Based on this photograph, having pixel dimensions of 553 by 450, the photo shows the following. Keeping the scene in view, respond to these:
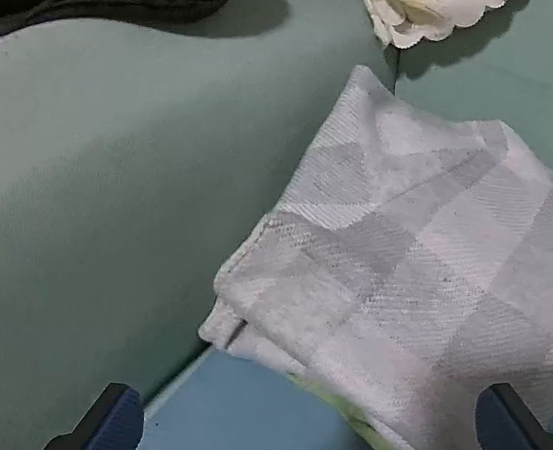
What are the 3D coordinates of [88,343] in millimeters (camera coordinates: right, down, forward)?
(-113, 68, 245)

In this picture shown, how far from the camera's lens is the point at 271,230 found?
24.5 centimetres

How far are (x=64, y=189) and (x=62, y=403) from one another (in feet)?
0.414

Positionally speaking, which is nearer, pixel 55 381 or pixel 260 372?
pixel 55 381

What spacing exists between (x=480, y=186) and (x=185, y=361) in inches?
9.98

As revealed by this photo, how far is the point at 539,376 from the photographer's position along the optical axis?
220 mm

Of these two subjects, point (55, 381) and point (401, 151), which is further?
point (401, 151)

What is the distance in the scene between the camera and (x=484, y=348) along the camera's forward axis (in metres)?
0.229

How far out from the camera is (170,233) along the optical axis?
0.280 metres

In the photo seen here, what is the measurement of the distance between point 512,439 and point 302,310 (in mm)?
162

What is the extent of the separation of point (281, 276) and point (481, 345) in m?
0.121

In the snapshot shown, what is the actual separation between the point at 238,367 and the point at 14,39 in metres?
0.283

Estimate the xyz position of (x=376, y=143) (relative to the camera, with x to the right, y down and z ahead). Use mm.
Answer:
(71, -59, 315)

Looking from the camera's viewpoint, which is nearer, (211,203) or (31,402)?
(31,402)

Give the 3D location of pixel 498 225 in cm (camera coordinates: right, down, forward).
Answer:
(14.9, -0.2, 27.8)

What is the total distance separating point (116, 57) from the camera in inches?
10.33

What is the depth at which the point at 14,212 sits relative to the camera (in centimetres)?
20.3

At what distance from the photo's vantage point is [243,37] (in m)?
0.323

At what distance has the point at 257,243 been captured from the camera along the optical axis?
245 millimetres

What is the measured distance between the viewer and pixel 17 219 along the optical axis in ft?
0.671

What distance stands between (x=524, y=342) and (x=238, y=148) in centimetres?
22.5
